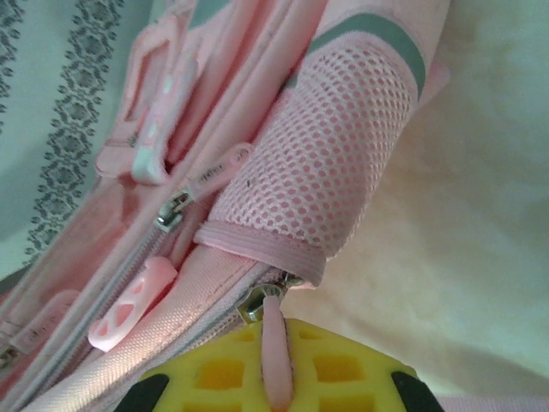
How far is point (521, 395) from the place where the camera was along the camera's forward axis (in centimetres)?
12.3

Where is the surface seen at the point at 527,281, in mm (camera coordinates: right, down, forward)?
(96, 27, 127)

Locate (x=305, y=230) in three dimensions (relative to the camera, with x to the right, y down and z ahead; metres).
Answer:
(0.010, 0.007, 0.106)

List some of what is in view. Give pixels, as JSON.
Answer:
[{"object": "mesh side pocket", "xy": [334, 163]}]

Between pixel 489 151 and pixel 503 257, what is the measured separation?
1.77 inches

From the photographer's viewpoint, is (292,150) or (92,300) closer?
(292,150)

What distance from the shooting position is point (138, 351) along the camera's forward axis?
0.373 ft

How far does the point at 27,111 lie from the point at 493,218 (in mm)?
684

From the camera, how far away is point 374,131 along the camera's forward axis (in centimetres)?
11.4

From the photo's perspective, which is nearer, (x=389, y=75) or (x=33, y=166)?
(x=389, y=75)

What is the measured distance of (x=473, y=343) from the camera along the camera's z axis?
5.40 inches

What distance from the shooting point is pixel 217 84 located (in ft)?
0.581

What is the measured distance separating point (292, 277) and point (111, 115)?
65.4 cm

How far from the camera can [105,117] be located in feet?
2.081

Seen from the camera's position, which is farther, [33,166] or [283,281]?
[33,166]

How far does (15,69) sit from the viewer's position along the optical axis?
54.2cm

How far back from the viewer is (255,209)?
0.363ft

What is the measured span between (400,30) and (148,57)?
291 millimetres
